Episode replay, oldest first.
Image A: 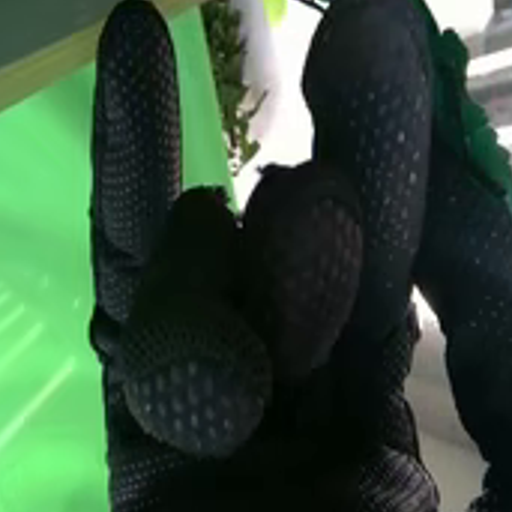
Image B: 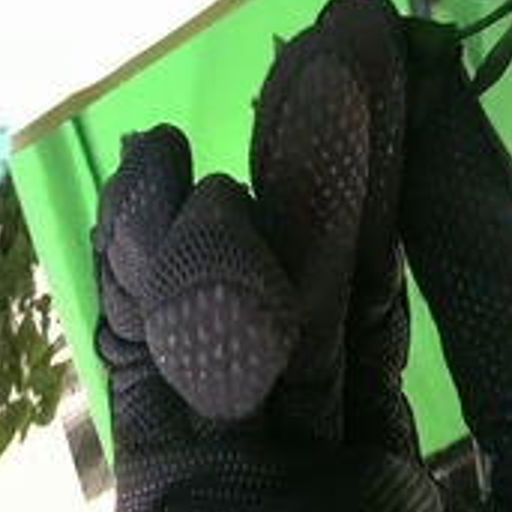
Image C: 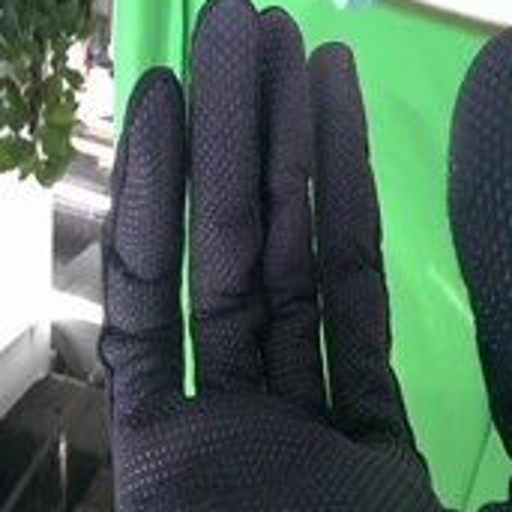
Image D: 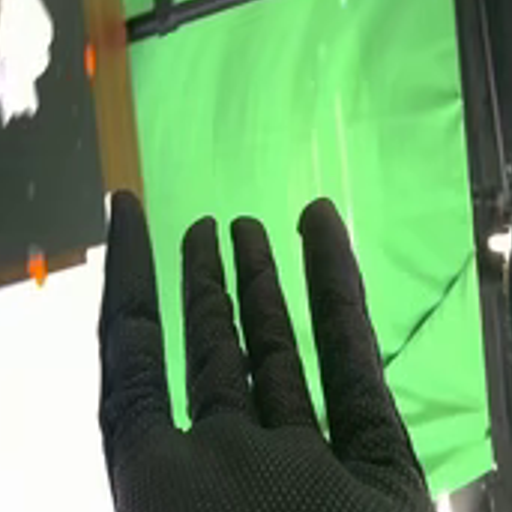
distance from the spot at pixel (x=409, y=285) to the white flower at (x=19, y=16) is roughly 48.6 inches
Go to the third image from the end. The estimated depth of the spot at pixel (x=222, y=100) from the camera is 44.5 inches.
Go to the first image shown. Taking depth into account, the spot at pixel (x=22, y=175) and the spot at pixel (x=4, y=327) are 9.8 inches apart.
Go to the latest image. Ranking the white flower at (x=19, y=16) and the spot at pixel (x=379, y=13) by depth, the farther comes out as the spot at pixel (x=379, y=13).
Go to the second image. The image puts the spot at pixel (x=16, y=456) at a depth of 108.8 inches.
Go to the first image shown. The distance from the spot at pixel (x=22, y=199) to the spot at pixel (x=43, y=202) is 2.1 inches.
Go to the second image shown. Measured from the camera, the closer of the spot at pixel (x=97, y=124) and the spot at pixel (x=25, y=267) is the spot at pixel (x=97, y=124).
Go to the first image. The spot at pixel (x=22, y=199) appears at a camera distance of 39.2 inches.
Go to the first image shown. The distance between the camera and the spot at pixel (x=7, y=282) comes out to 38.4 inches.
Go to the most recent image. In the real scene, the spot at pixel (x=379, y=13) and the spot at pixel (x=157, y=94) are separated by 34.1 inches, point to point.
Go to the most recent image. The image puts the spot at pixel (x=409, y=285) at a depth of 47.8 inches.
